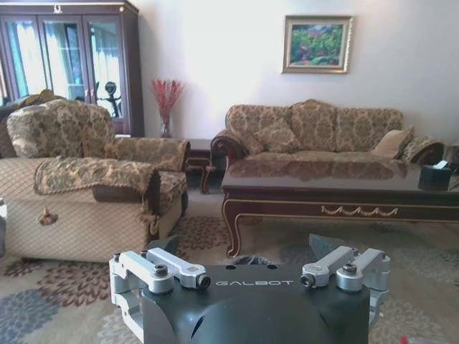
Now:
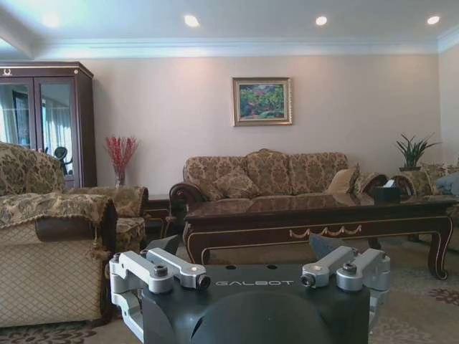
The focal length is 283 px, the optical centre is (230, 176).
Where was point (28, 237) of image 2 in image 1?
[88, 198]
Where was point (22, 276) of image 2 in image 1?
[85, 224]
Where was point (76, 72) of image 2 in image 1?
[122, 9]
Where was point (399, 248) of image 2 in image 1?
[438, 223]
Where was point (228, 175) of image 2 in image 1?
[270, 128]
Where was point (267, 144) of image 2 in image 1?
[315, 94]
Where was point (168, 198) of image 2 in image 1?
[209, 148]
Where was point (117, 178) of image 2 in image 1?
[162, 122]
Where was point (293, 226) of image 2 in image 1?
[326, 203]
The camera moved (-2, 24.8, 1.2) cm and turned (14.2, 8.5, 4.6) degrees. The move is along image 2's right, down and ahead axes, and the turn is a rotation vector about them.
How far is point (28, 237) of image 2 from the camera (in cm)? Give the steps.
In image 1: (88, 198)
Lens distortion: small
Without the rotation = (88, 198) rotated by (-14.2, -8.5, -4.6) degrees = (25, 293)
Shift in y = 293 - 237 = 56 px
Pixels from centre = 293 - 176 = 117 px
Depth = (focal length * move down - pixels from centre * move ahead) / shift = (283 * 24.8 - 117 * 1.2) / 56 = (7018.4 - 140.4) / 56 = 6878 / 56 = 122.8 cm
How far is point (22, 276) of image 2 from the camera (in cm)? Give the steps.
In image 1: (85, 224)
Lens distortion: small
Without the rotation = (85, 224) rotated by (-14.2, -8.5, -4.6) degrees = (19, 326)
Shift in y = 326 - 276 = 50 px
Pixels from centre = 326 - 176 = 150 px
Depth = (focal length * move down - pixels from centre * move ahead) / shift = (283 * 24.8 - 150 * 1.2) / 50 = (7018.4 - 180) / 50 = 6838.4 / 50 = 136.8 cm
